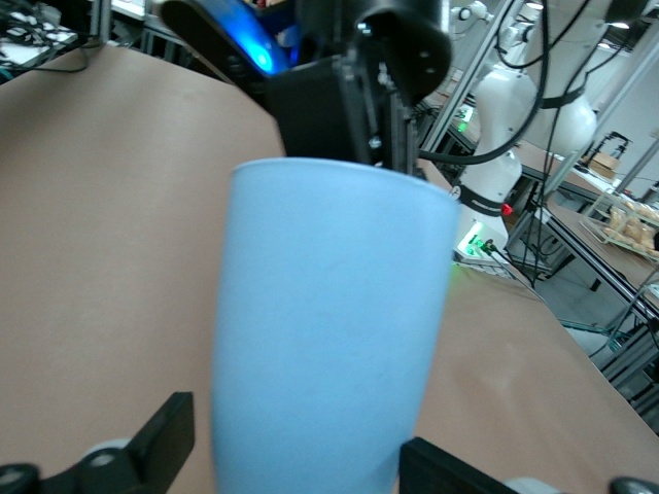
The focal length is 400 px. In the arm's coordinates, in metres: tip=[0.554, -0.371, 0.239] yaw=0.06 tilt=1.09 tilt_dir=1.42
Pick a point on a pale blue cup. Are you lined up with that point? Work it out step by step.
Pale blue cup: at (330, 329)
Spot straight below the gripper: (307, 402)
Error right in the image ~ -0.011 m (as if seen from straight overhead; perspective puts the point's pixel right of the landing spot)
Error up in the image ~ -0.011 m (as if seen from straight overhead; perspective puts the point's pixel above the landing spot)
Image right, in the arm's axes = (cos(yaw), sin(yaw)) = (cos(0.06), sin(0.06)) = (0.998, 0.060)
Image up, in the arm's axes = (-sin(yaw), cos(yaw)) = (-0.060, 0.998)
Move = error right * image right + error up * image up = -0.011 * (0.998, 0.060) + (-0.011) * (-0.060, 0.998) = (-0.010, -0.012) m
Goal = tip + move = (0.554, -0.371) + (-0.010, -0.012) = (0.544, -0.383) m
Distance to move = sqrt((-0.010)**2 + (-0.012)**2) = 0.016 m
Lined up (within 0.02 m)? 0.016 < 0.02, so yes
